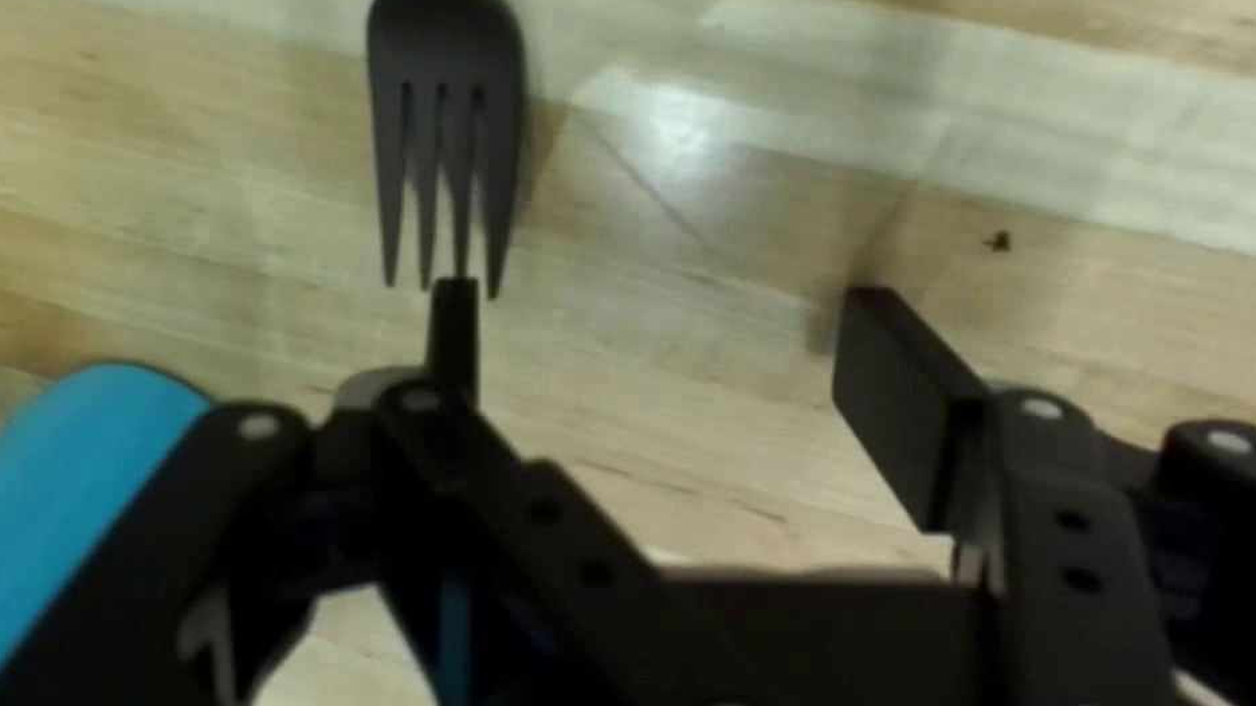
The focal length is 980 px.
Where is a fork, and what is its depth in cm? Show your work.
Position in the image: (443, 30)
Edges: (368, 26), (514, 20)
Apparent span = sqrt((514 - 368)^2 + (26 - 20)^2) = 146 px
Physical span: about 2.2 cm
Distance = focal length * physical span / apparent span = 980 * 2.2 / 146 = 14.8 cm
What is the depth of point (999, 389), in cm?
13.2
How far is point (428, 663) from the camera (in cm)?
10.6
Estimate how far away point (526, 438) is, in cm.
20.9
